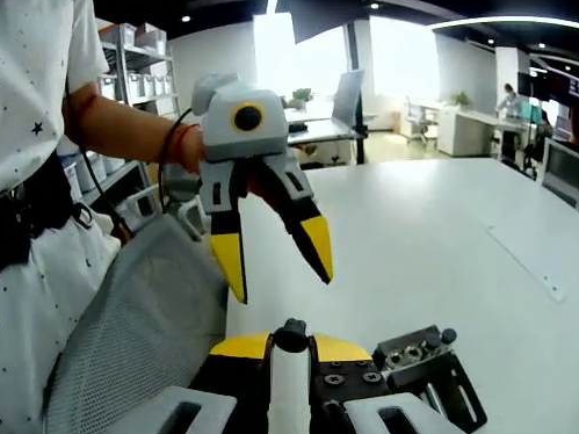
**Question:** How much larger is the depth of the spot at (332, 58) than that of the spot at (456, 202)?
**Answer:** Around 328 centimeters.

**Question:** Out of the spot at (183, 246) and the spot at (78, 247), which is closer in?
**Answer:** The spot at (78, 247).

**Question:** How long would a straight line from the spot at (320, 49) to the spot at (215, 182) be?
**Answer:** Around 476 centimeters.

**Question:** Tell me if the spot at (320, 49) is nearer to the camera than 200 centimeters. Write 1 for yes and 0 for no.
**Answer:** 0

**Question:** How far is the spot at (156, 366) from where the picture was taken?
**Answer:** Around 23 centimeters.

